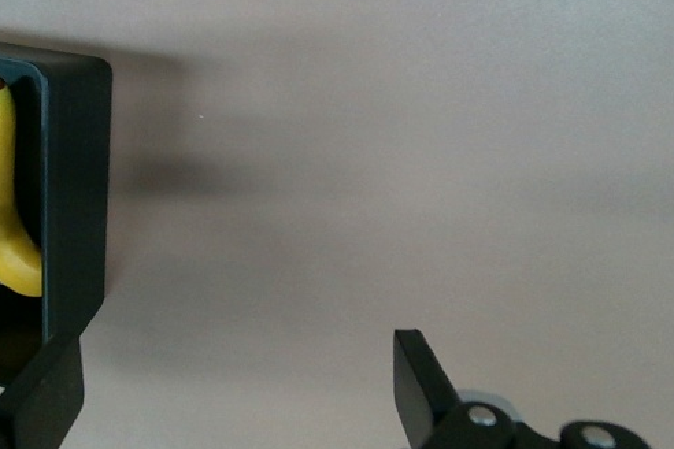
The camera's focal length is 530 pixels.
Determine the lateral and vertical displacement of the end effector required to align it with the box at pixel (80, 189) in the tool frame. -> Left: 126mm / up: 5mm.
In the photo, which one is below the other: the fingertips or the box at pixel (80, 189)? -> The fingertips.
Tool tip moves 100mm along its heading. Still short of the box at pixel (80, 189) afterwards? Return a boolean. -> True
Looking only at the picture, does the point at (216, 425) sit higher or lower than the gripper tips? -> Lower.
